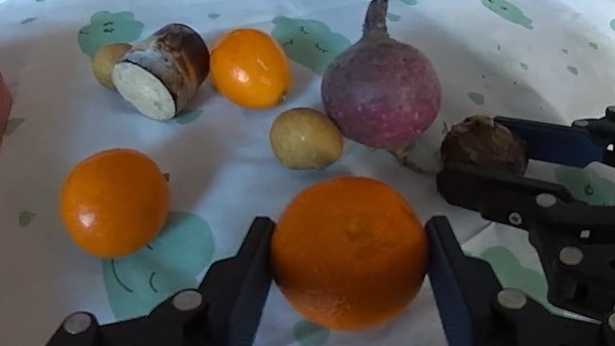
Assuming the large round orange @ (348, 248) stays put, should the purple radish be carried down or up in the picture to reach it?
Down.
Is the large round orange @ (348, 248) wider than 0.07 m in width?
No.
Does the purple radish span less than 0.1 m in width?
Yes.
